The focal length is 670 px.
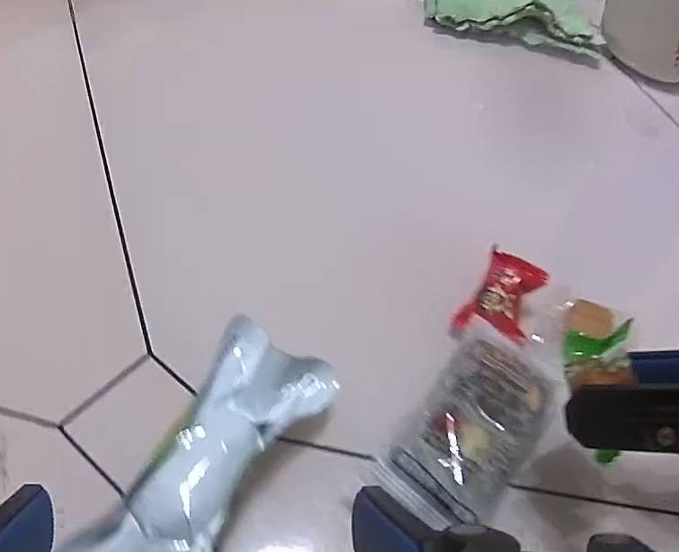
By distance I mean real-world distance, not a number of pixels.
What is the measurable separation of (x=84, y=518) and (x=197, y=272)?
11.3 cm

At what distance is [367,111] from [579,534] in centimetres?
24.2

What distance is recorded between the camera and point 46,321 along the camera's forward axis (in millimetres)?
246

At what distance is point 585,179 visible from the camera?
35.4cm

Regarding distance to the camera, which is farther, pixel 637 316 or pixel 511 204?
pixel 511 204

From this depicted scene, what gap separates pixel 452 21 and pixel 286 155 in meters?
0.19

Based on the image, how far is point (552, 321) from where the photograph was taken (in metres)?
0.28

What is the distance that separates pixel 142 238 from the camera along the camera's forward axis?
28.2 cm

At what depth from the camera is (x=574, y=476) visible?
0.24 meters

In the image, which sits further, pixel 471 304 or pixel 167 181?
pixel 167 181

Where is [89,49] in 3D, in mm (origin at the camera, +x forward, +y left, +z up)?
(380, 149, 144)

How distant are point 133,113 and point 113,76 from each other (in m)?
0.04

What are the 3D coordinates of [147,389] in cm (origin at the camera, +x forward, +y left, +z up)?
(23.4, 6.9, -4.1)

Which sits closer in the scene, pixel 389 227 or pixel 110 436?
pixel 110 436

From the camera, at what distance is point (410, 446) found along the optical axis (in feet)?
0.69

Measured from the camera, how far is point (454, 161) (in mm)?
345

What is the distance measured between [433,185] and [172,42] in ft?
0.62

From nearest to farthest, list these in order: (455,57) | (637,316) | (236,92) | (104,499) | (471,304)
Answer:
(104,499)
(471,304)
(637,316)
(236,92)
(455,57)

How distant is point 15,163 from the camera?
0.30m

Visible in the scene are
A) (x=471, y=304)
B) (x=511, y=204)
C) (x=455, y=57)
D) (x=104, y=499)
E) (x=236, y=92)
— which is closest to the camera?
(x=104, y=499)

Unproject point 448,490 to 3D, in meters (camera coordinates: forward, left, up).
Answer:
(0.202, -0.036, -0.066)

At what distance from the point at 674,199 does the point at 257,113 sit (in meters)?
0.24

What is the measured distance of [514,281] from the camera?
266mm
